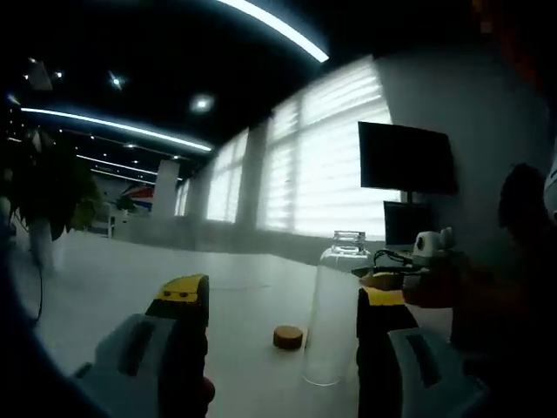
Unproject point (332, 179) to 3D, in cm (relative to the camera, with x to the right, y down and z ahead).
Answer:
(44.3, -23.3, 168.8)

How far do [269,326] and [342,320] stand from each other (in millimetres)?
229

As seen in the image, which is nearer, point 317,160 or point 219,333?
point 219,333

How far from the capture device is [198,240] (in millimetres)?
2325

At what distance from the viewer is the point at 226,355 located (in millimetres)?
195

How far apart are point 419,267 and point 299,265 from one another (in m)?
0.88

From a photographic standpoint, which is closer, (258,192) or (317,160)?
(317,160)

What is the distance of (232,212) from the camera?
294.4 cm

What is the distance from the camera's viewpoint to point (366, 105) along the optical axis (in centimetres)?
149.4

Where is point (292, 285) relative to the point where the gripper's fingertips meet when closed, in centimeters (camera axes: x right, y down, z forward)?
(3.2, 24.7, 51.4)

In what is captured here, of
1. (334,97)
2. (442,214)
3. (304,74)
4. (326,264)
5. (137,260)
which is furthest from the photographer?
(304,74)

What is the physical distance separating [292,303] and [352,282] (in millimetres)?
361

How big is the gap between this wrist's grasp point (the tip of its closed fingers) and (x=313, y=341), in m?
0.11

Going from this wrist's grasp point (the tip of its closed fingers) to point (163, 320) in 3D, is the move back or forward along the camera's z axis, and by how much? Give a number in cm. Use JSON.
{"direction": "back", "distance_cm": 7.3}

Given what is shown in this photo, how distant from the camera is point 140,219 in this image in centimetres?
86.7

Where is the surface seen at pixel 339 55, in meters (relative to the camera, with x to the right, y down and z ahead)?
(0.757, -2.052, 1.838)

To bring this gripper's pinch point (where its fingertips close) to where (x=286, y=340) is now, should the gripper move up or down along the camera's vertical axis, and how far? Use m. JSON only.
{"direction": "down", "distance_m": 0.170}

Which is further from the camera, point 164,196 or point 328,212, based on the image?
point 164,196

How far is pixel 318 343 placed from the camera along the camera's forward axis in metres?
0.15

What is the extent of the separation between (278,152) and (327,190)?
3.355 ft

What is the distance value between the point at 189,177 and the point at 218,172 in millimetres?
2449

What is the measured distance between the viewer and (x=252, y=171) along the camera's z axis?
9.103 ft

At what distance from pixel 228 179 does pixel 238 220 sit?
3.333ft

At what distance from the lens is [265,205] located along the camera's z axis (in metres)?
2.36

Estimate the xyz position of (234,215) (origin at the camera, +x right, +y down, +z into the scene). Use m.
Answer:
(-0.802, 0.173, 2.876)

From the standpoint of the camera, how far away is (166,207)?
4.19 meters

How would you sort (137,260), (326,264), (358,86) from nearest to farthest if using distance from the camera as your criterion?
(326,264) < (137,260) < (358,86)
